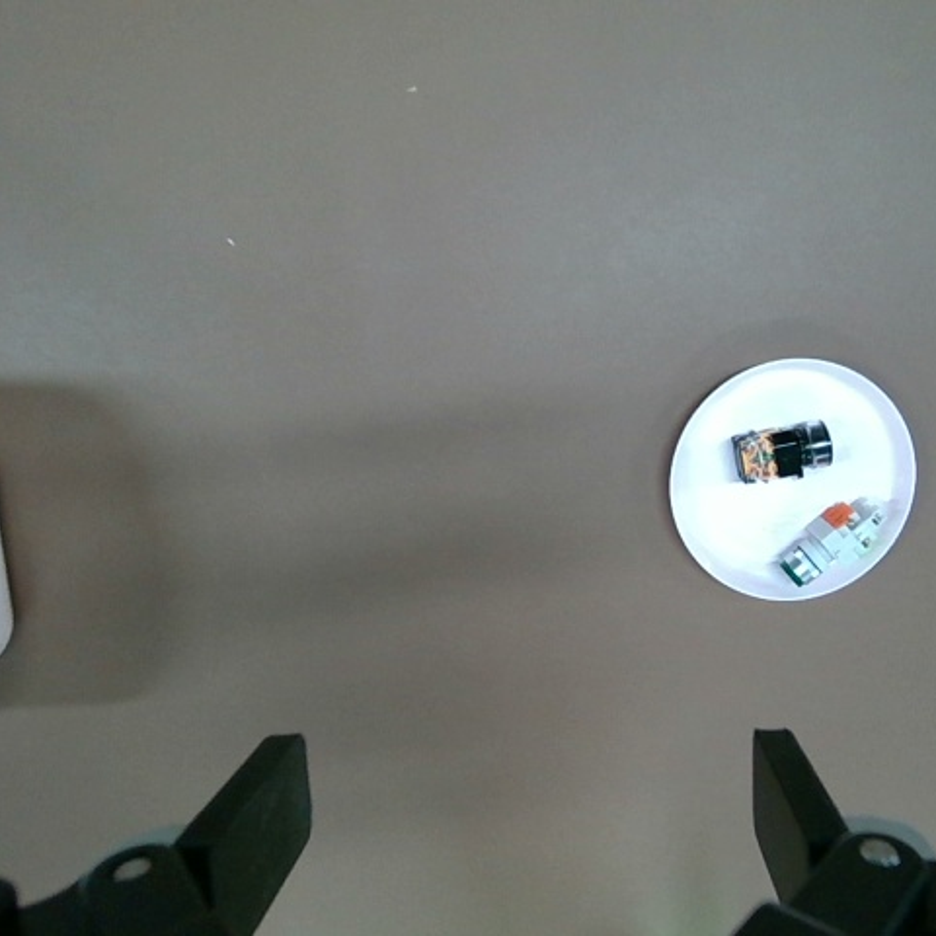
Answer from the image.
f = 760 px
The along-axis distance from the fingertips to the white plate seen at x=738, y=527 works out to 41.2 cm.
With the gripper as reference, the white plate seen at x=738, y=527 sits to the right.
